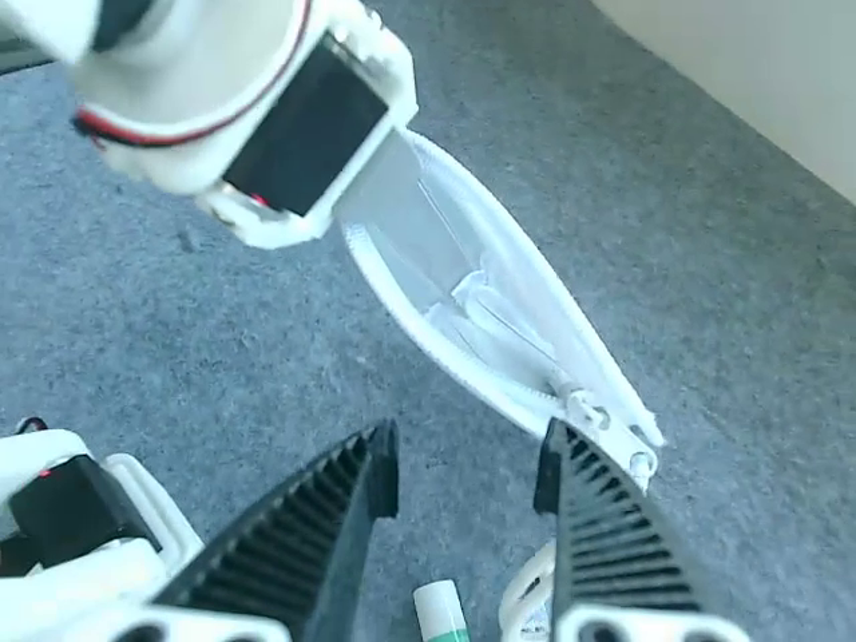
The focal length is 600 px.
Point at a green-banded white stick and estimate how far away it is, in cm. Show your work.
Pixel: (438, 609)
Edges: (417, 619), (462, 609)
Size in the image = √((462 - 417)² + (619 - 609)²) = 46 px
Actual size ≈ 2.0 cm
Depth = focal length × actual size / size in the image = 600 × 2.0 / 46 = 26.1 cm
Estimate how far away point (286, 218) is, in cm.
12.8
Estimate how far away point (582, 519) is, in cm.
9.6
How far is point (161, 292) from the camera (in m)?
0.372
